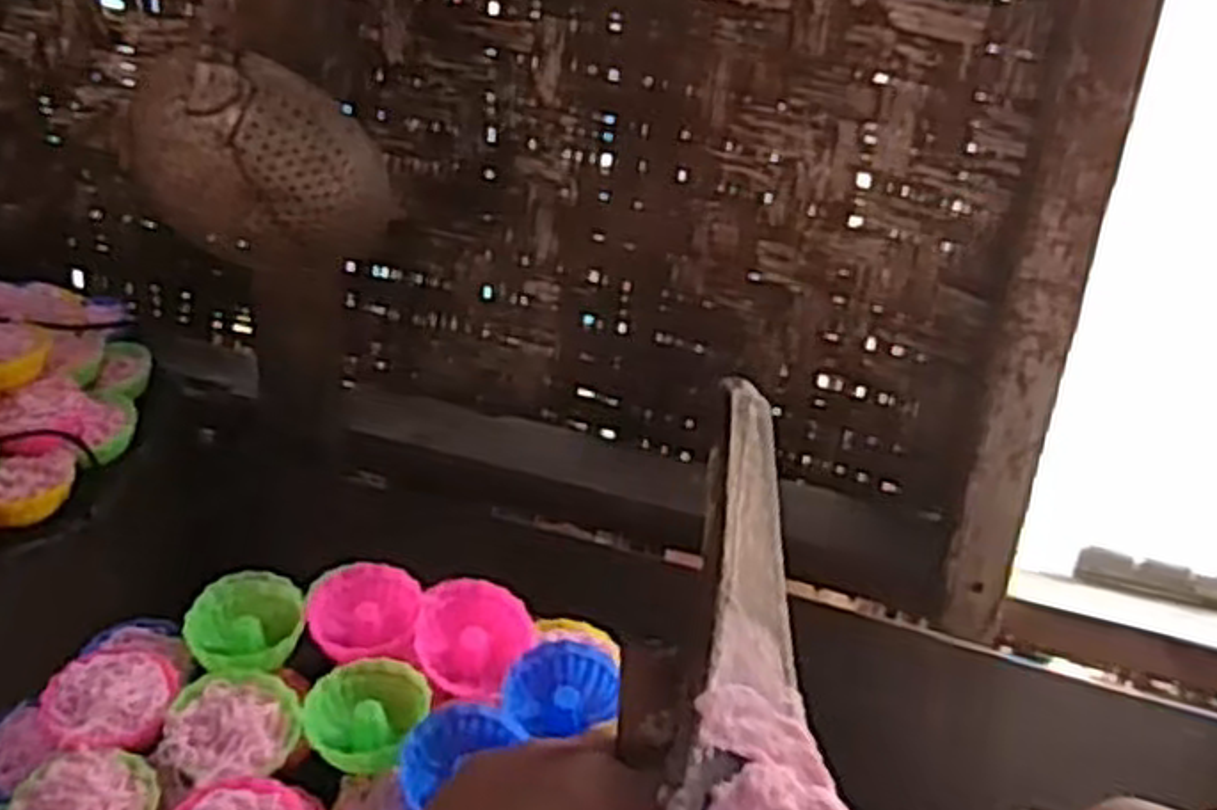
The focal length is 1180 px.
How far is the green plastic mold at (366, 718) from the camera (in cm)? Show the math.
Edges: (302, 705), (431, 705)
Physical size ≈ 6.5 cm
Apparent size = 431 - 302 = 129 px
Distance = focal length × physical size / apparent size = 1180 × 6.5 / 129 = 59.5 cm
